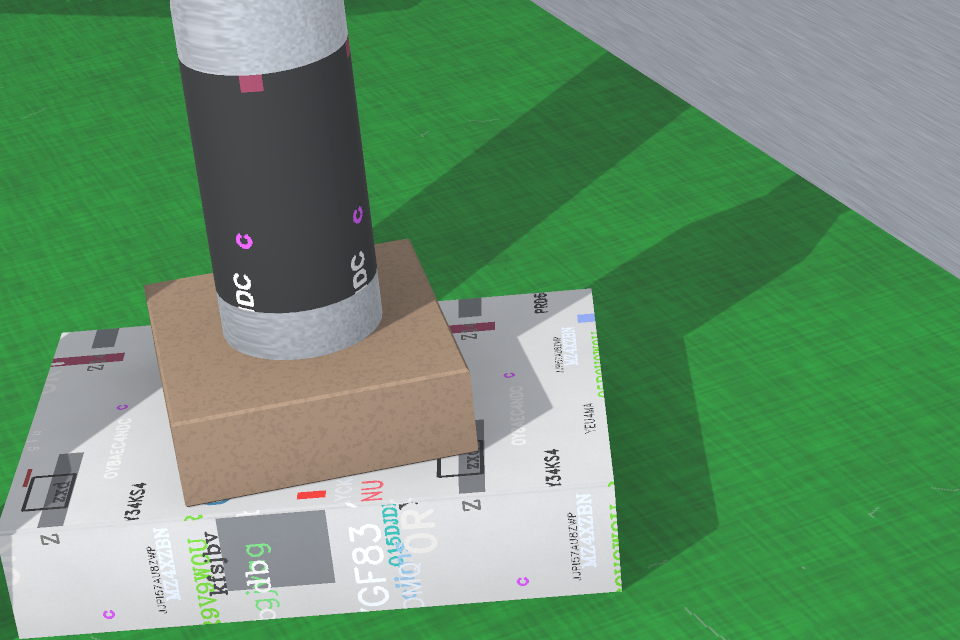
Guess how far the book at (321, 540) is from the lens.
616 mm
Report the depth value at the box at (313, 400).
610 mm
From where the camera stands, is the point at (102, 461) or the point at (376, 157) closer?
The point at (102, 461)
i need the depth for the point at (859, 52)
3042 mm
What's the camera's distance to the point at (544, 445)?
629 mm
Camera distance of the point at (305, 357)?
629 mm
